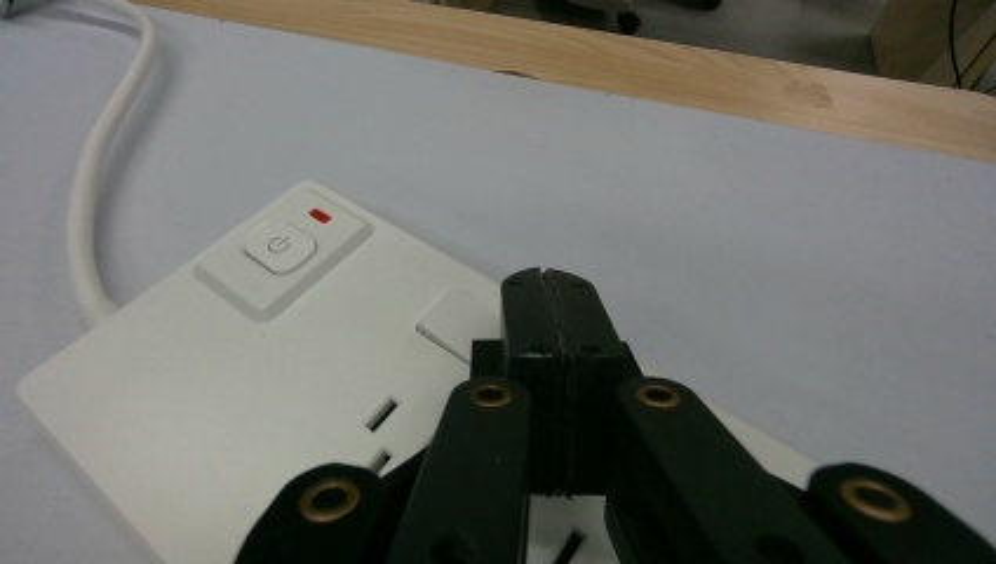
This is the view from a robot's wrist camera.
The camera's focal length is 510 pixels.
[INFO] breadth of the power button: 13mm
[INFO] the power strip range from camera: 110mm
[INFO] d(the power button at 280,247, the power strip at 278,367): 34mm
